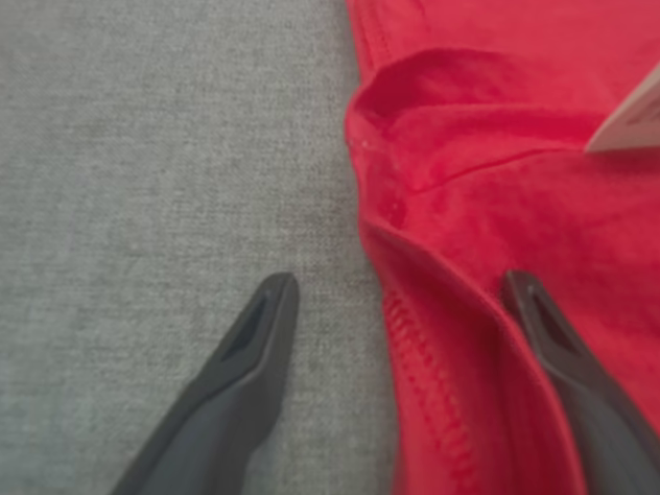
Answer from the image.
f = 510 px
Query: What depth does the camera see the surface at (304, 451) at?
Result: 91 millimeters
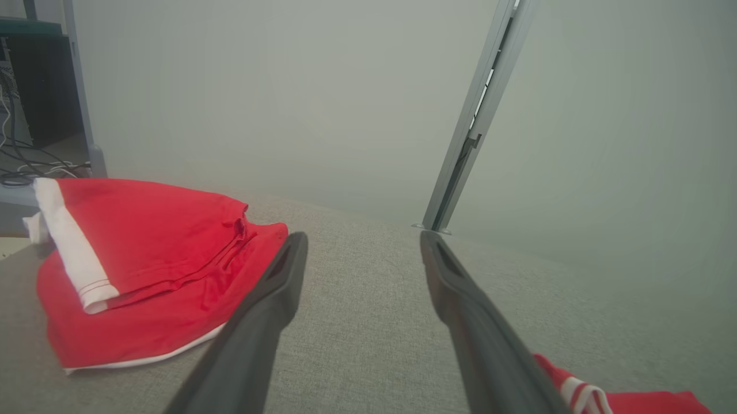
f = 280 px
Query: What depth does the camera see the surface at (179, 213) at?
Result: 290 millimeters
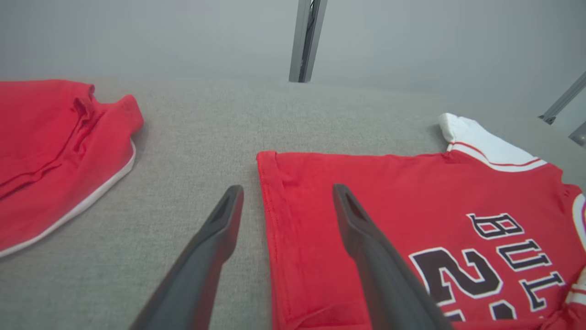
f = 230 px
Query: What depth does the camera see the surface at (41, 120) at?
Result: 218 millimeters
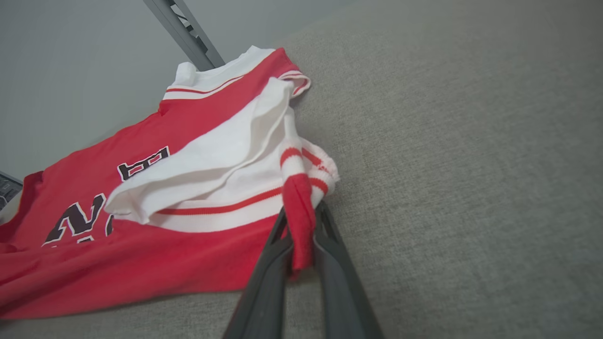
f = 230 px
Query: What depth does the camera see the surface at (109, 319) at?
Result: 129 millimeters
